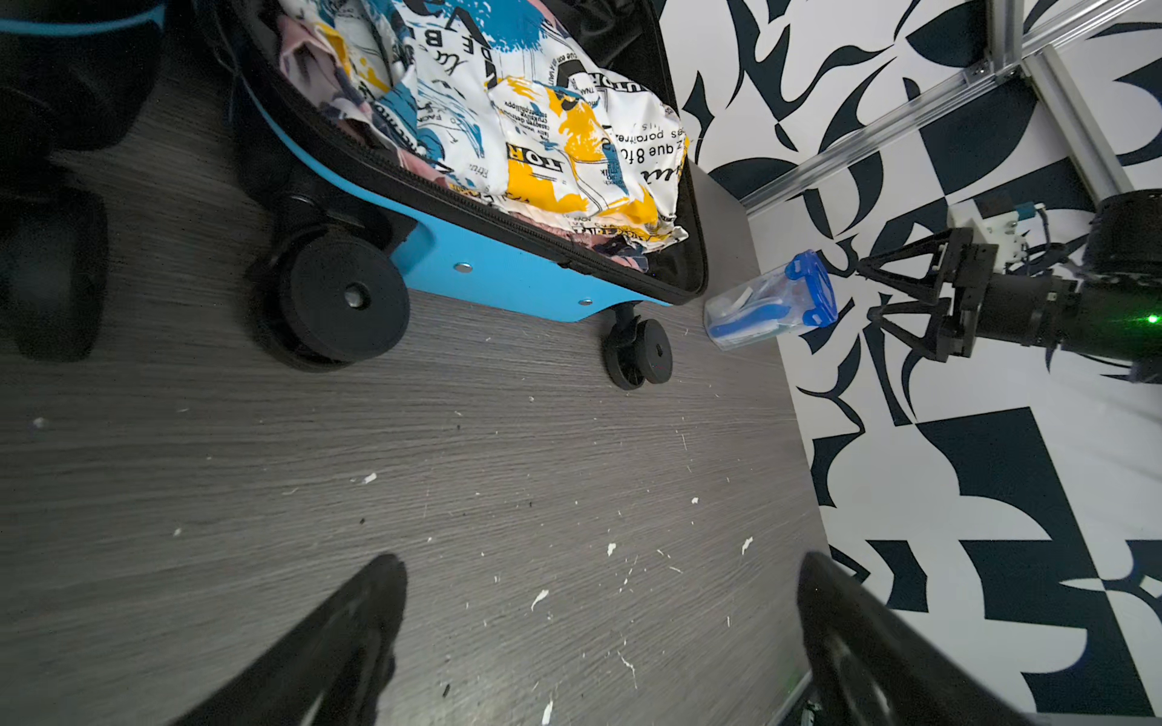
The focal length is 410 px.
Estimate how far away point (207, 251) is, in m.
0.197
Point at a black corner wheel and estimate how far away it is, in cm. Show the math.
Location: (635, 349)
Edges: (603, 352), (668, 338)
Size in pixels = √((668 − 603)² + (352 − 338)²) = 66 px
True size ≈ 6.4 cm
Distance = focal length × true size / size in pixels = 410 × 6.4 / 66 = 39.8 cm
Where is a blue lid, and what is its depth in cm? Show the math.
Location: (805, 268)
Edges: (799, 254), (825, 326)
Size in pixels = √((825 − 799)² + (326 − 254)²) = 77 px
True size ≈ 8.4 cm
Distance = focal length × true size / size in pixels = 410 × 8.4 / 77 = 44.7 cm
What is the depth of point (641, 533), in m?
0.363
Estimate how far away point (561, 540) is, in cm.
30.0
